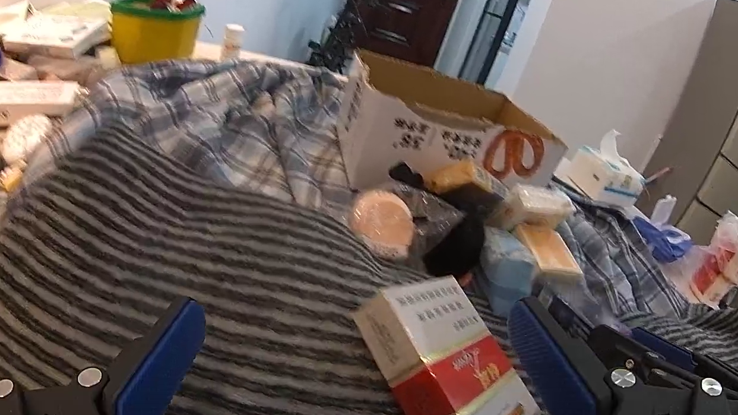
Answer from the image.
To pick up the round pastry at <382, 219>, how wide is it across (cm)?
4.0 centimetres

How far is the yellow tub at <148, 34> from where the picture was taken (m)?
0.403 metres

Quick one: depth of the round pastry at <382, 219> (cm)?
22.5 centimetres

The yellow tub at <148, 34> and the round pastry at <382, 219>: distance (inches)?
16.5 inches

